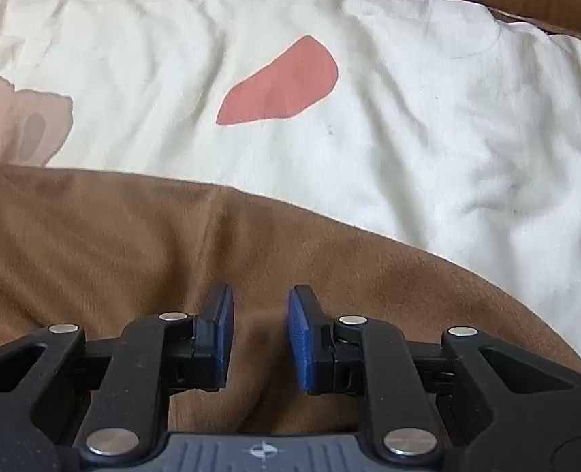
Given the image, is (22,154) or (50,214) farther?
(22,154)

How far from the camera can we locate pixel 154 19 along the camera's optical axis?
328 mm

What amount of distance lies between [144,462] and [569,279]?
0.645 ft

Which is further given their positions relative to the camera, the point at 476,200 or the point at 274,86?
the point at 274,86

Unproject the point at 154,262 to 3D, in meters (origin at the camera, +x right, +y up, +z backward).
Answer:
(-0.058, -0.012, -0.212)

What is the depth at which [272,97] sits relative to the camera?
27.4 centimetres

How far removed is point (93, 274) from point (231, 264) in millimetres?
60

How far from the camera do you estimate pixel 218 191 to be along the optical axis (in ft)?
0.762

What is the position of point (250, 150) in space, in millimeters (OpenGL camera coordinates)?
(-20, 44, -257)

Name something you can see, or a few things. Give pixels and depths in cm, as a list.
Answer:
- sheet (441, 122): 24.4 cm

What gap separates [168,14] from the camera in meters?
0.329

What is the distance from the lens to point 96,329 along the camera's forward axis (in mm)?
191

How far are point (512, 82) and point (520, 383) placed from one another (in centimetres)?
21.2

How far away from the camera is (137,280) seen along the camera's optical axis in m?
0.205

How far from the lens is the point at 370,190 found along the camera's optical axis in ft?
0.762

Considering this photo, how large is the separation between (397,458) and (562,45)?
0.960ft

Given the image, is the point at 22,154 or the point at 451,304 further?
the point at 22,154

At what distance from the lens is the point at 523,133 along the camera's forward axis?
23.2 cm
